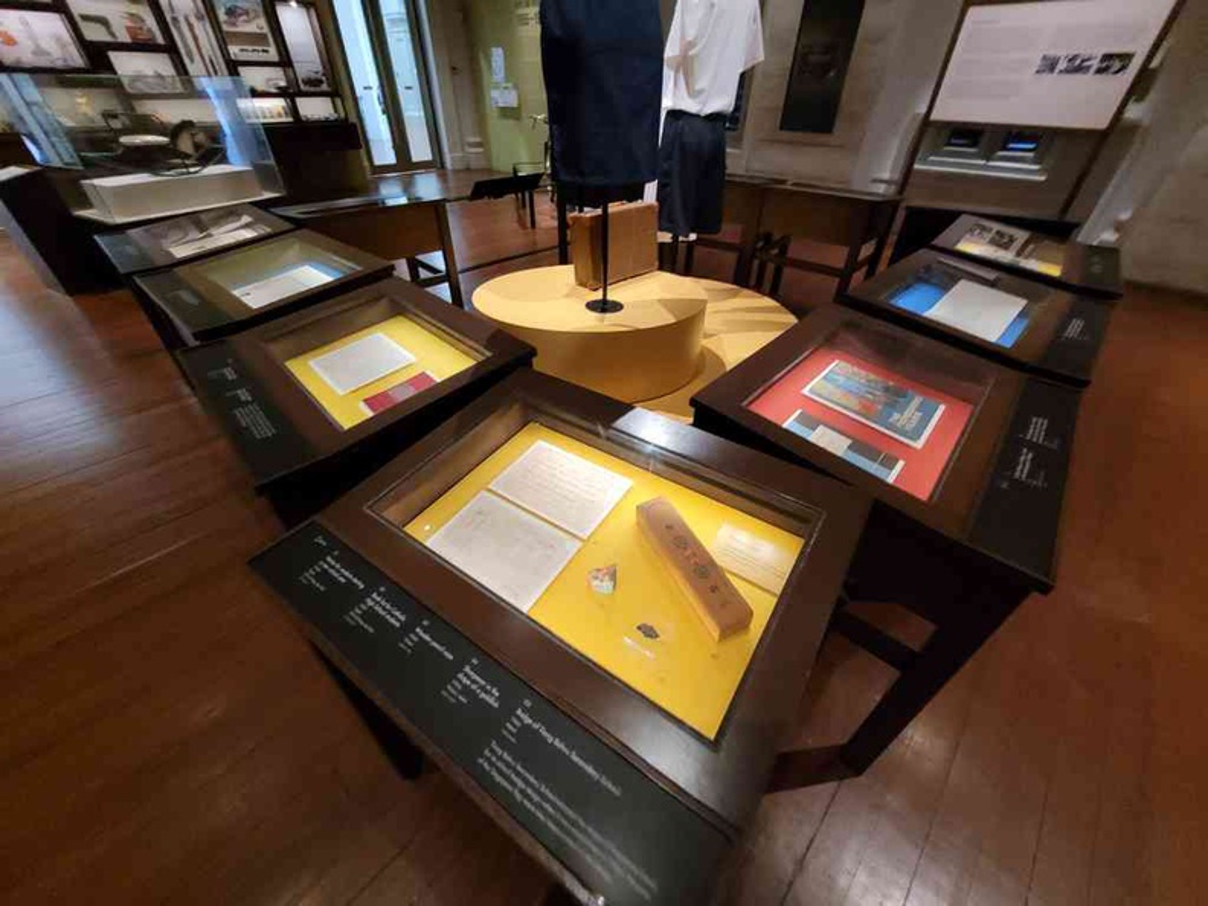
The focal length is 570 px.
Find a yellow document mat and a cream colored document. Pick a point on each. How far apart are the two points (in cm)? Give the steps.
Yellow document mat: at (638, 591), depth ~ 89.9 cm
Cream colored document: at (504, 549), depth ~ 95.2 cm
Difference in the image plane ~ 22.7 cm
Depth difference = 95.2 - 89.9 = 5.3 cm
Total distance = sqrt(difference in the image plane**2 + depth difference**2) = sqrt(22.7**2 + 5.3**2) = 23.3 cm
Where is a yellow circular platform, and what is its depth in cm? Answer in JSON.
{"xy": [604, 339], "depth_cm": 203.5}
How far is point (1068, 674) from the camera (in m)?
1.51
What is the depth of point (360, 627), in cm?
80.7
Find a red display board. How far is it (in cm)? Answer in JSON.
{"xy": [911, 458], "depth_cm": 108.8}
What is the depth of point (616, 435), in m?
1.10
